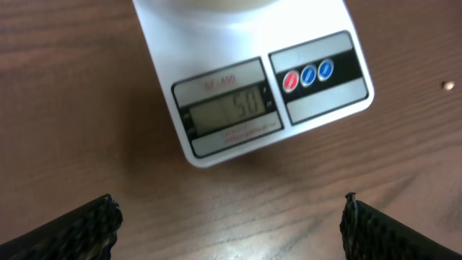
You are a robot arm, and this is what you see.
**Question:** So is the scale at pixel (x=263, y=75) left of the fingers, or right of them? Answer in a sentence.
**Answer:** For the scale, it's right.

**Question:** how far is the scale in front of gripper along the direction its pointing
Tell me briefly.
**Answer:** Around 0.096 m forward.

**Question:** What up/down adjustment of the end effector, in its own frame, centers it on the scale? Tell me briefly.
**Answer:** 0.034 m up relative to the gripper axis.

